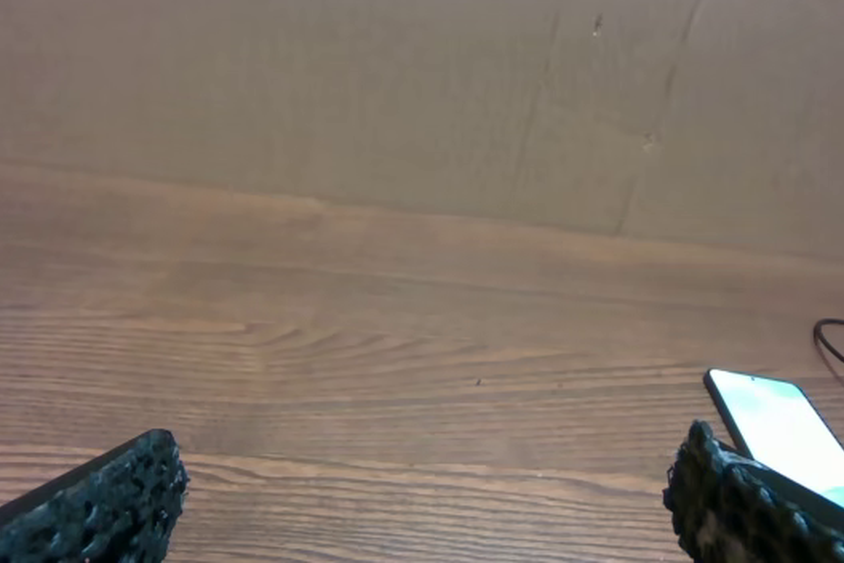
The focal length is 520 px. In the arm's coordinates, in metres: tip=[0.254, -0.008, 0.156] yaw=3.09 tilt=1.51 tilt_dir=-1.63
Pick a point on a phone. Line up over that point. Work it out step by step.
Phone: at (795, 439)
Going straight down, the gripper lands: below the image
Gap right in the image ≈ 0.281 m
Gap up in the image ≈ 0.192 m
Image right, in the arm's axes = (cos(yaw), sin(yaw)) = (cos(3.09), sin(3.09)) = (-0.999, 0.052)
Image up, in the arm's axes = (-sin(yaw), cos(yaw)) = (-0.052, -0.999)
Move = gap right · image right + gap up · image up = 0.281 · (-0.999, 0.052) + 0.192 · (-0.052, -0.999) = (-0.291, -0.177) m
Goal = tip + move = (0.254, -0.008) + (-0.291, -0.177) = (-0.037, -0.185) m
Length of the move = √((-0.291)² + (-0.177)²) = 0.341 m
Already lined up (within 0.02 m)? 0.341 ≥ 0.02, so no
